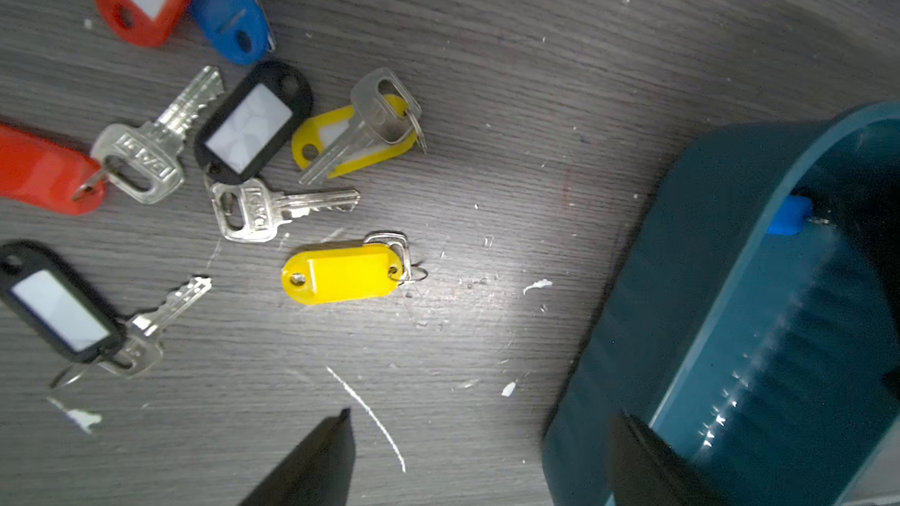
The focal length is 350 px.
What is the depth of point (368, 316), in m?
0.166
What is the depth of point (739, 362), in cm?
23.8
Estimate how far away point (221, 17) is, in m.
0.114
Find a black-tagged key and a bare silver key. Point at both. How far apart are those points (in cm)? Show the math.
Black-tagged key: at (254, 122), depth ≈ 12.8 cm
Bare silver key: at (265, 208), depth ≈ 13.9 cm
Offset in the image plane ≈ 2.8 cm
Depth offset = 13.9 - 12.8 = 1.1 cm
Distance = √(offset in the image plane² + depth offset²) = √(2.8² + 1.1²) = 3.0 cm
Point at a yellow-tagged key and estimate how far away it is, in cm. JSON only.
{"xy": [322, 129], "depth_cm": 13.5}
